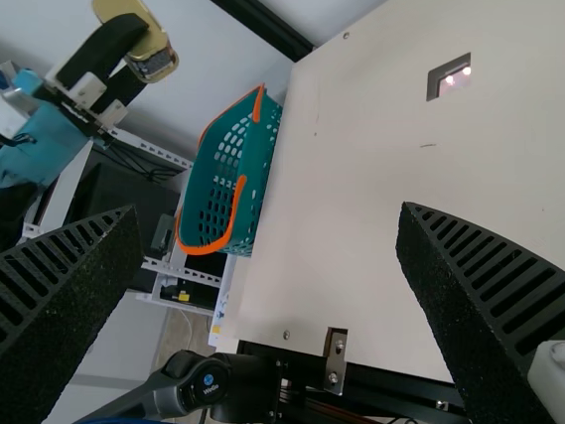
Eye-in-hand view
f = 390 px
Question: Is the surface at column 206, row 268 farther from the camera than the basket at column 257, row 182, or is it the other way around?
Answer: The surface at column 206, row 268.

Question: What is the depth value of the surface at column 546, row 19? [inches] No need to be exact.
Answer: Roughly 17 inches from the viewpoint.

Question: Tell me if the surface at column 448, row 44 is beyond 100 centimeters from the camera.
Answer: no

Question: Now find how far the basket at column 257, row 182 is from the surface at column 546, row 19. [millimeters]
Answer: Best guess: 526 millimeters.

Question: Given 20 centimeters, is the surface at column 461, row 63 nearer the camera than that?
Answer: no

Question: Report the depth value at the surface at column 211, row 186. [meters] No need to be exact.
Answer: Around 1.01 meters.

